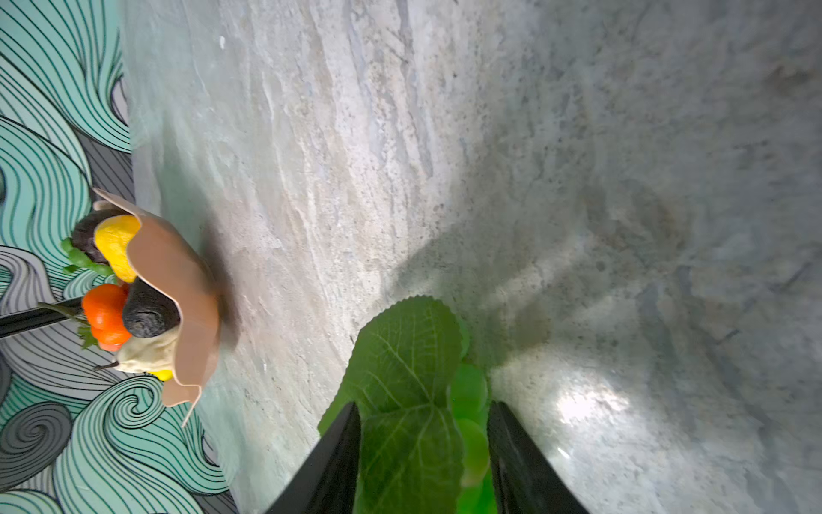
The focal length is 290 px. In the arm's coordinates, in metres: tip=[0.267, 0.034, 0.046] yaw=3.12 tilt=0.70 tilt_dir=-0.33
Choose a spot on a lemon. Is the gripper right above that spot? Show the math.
Lemon: at (115, 231)
Spot straight below the gripper: (419, 418)
Error right in the image ~ -0.337 m
Error up in the image ~ 0.021 m
Image right, in the arm's axes = (cos(yaw), sin(yaw)) = (cos(3.12), sin(3.12)) = (-1.000, 0.022)
Image up, in the arm's axes = (-sin(yaw), cos(yaw)) = (-0.022, -1.000)
Move = error right * image right + error up * image up = -0.337 * (-1.000, 0.022) + 0.021 * (-0.022, -1.000) = (0.337, -0.028) m
Target = tip + move = (0.267, 0.034) + (0.337, -0.028) = (0.604, 0.006) m
Distance to move = sqrt(0.337**2 + (-0.028)**2) = 0.338 m
Lined up (within 0.02 m)? 0.338 >= 0.02, so no
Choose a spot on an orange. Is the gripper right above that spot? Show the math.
Orange: at (104, 300)
Spot straight below the gripper: (419, 418)
Error right in the image ~ -0.346 m
Error up in the image ~ -0.040 m, after correcting for the viewing angle (in raw pixels, the point is above the landing spot)
Image right, in the arm's axes = (cos(yaw), sin(yaw)) = (cos(3.12), sin(3.12)) = (-1.000, 0.022)
Image up, in the arm's axes = (-sin(yaw), cos(yaw)) = (-0.022, -1.000)
Move = error right * image right + error up * image up = -0.346 * (-1.000, 0.022) + (-0.040) * (-0.022, -1.000) = (0.347, 0.032) m
Target = tip + move = (0.267, 0.034) + (0.347, 0.032) = (0.614, 0.066) m
Distance to move = sqrt(0.347**2 + 0.032**2) = 0.348 m
Lined up (within 0.02 m)? 0.348 >= 0.02, so no
